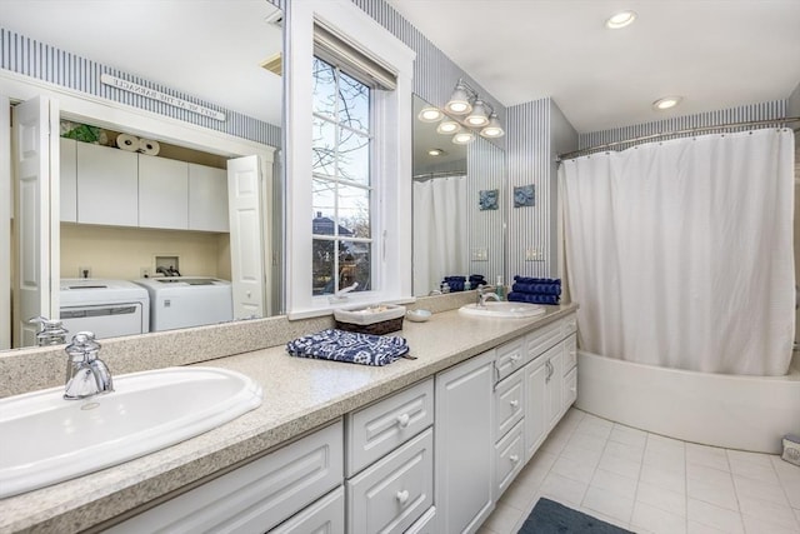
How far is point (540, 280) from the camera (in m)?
2.600
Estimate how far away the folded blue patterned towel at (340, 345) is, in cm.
114.7
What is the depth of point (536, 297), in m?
2.553
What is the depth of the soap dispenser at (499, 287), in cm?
266.8
